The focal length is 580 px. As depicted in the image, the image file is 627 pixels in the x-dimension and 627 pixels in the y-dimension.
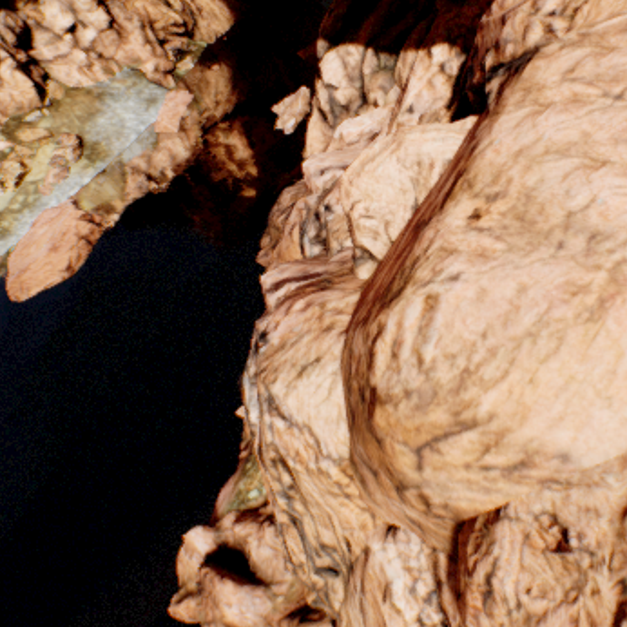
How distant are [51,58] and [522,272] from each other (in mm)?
32745

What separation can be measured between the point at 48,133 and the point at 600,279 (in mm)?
30772

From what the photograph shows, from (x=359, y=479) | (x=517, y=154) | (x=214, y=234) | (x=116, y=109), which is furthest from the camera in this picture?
(x=116, y=109)

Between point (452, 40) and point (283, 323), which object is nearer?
point (283, 323)

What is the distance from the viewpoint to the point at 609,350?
573 centimetres

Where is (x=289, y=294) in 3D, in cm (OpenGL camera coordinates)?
(-38, 41, -1112)

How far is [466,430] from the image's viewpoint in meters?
6.00

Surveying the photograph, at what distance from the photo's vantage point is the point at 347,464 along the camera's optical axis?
337 inches

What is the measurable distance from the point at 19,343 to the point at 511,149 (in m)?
21.4

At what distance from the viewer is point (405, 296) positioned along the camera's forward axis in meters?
6.69

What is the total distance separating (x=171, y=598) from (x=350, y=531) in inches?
320

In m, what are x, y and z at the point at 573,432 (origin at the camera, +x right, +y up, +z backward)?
(2.63, -1.19, -5.71)

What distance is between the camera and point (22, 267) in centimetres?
2656

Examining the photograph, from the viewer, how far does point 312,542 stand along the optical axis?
34.7 feet

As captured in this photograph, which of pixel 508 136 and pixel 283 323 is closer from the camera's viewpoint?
pixel 508 136

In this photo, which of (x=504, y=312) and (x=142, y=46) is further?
(x=142, y=46)

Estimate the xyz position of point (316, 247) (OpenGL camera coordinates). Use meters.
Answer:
(0.14, 1.67, -14.43)

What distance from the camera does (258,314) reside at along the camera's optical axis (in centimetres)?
1995

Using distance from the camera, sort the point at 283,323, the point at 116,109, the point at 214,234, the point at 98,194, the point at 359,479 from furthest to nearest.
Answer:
the point at 116,109 → the point at 98,194 → the point at 214,234 → the point at 283,323 → the point at 359,479

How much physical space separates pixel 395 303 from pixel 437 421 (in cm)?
145

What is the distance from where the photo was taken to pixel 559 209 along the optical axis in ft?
20.9

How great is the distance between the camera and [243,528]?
14.4m

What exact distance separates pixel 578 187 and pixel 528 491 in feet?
11.3
